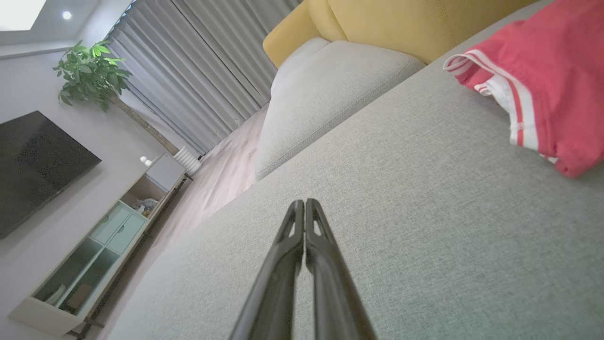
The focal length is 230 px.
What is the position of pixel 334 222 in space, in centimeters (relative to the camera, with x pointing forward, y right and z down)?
(25.2, 3.5, 3.6)

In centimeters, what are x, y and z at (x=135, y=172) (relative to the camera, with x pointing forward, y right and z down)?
(277.9, -201.7, -20.6)

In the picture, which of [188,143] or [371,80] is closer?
[371,80]

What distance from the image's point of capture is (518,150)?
7.11 inches

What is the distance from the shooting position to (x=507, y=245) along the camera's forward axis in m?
0.148

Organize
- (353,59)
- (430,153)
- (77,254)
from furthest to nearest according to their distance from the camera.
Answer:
(77,254) > (353,59) > (430,153)

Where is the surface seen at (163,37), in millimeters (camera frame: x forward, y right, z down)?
(3111, -1905, -2088)

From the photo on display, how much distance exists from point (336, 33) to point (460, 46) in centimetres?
139.1

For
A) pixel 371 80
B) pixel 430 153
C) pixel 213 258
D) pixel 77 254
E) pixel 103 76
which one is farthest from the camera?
pixel 103 76

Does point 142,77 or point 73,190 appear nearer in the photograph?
point 73,190

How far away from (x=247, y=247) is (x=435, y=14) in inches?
22.83

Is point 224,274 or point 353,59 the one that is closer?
point 224,274

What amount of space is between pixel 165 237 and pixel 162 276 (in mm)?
1888

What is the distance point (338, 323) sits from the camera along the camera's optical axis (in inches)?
2.11

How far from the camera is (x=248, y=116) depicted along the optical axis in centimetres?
376.0

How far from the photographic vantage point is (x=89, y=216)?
83.34 inches

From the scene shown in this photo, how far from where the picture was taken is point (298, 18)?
240.1 cm

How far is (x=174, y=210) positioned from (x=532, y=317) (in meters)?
2.922

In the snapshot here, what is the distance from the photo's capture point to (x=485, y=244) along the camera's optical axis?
15.6 centimetres

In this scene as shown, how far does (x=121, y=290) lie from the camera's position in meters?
1.892

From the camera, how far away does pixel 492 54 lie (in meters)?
0.208

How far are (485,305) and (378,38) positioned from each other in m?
0.942

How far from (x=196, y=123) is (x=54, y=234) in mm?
2455
